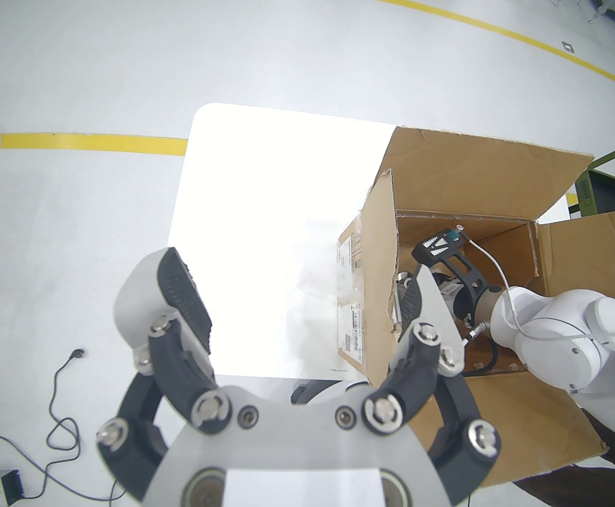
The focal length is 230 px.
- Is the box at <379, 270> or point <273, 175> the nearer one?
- the box at <379, 270>
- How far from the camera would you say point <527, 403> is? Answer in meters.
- about 0.273 m
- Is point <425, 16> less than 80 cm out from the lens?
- no
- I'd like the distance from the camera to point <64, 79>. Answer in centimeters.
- about 120.5 cm
